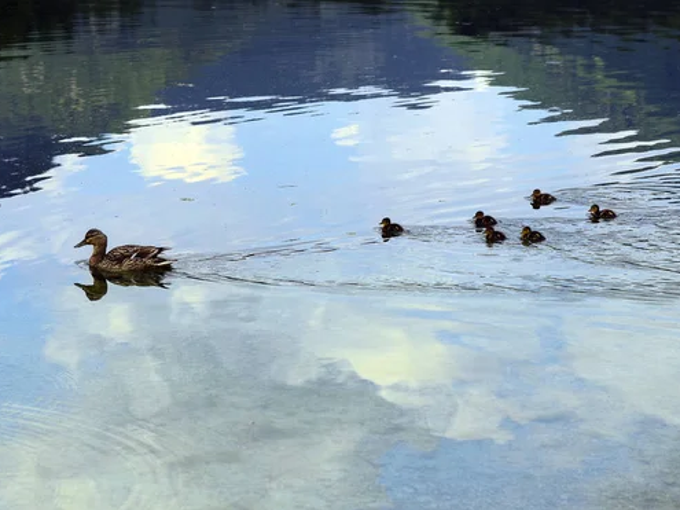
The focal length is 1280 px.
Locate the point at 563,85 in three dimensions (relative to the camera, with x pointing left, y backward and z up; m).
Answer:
(-7.59, -43.40, 5.73)

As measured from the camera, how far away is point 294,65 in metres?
54.8

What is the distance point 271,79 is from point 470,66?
10390 millimetres

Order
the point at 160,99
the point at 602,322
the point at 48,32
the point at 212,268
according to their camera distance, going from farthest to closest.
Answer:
the point at 48,32 > the point at 160,99 > the point at 212,268 > the point at 602,322

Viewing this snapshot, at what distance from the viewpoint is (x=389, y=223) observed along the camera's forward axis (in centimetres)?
1918

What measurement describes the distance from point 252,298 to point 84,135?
1900cm

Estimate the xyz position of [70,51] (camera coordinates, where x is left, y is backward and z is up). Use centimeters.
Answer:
(1331, -6302, 1005)

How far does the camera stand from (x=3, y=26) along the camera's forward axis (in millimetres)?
77967

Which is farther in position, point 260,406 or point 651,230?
point 651,230

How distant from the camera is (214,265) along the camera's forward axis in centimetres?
1768

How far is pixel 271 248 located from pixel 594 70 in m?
31.3

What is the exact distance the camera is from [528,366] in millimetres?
12795

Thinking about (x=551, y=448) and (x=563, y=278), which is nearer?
(x=551, y=448)

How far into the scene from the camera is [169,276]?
1737 centimetres

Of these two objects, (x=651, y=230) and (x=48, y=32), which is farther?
(x=48, y=32)

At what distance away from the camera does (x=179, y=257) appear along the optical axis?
1835cm

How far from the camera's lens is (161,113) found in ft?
126

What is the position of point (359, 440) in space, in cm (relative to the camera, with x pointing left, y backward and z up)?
(-16, -1090, -158)

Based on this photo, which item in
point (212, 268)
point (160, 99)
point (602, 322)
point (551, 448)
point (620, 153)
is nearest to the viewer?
point (551, 448)

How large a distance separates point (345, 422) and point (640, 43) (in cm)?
5295

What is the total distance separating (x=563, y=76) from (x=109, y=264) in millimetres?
31599

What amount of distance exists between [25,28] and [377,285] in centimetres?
6623

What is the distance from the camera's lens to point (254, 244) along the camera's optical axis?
19.0m
